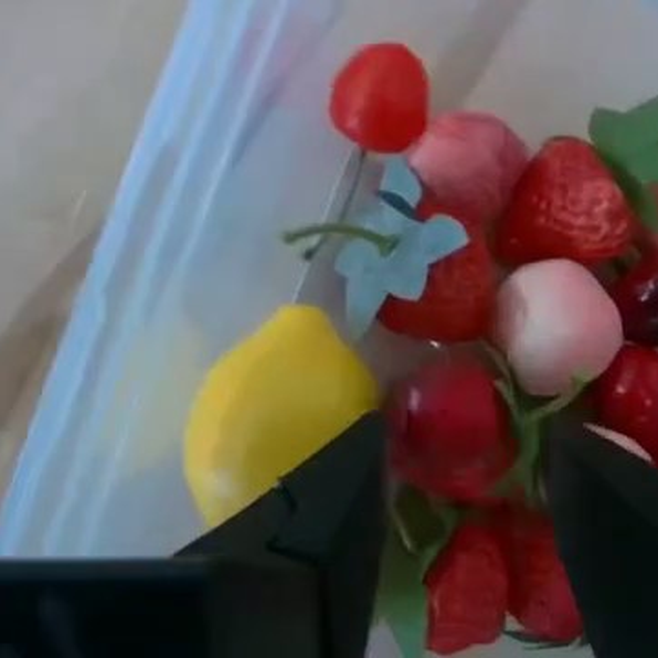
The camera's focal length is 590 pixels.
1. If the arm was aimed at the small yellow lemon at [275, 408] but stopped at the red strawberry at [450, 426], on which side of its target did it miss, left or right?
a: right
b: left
a
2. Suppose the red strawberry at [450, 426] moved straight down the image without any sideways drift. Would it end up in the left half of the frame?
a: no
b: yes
a
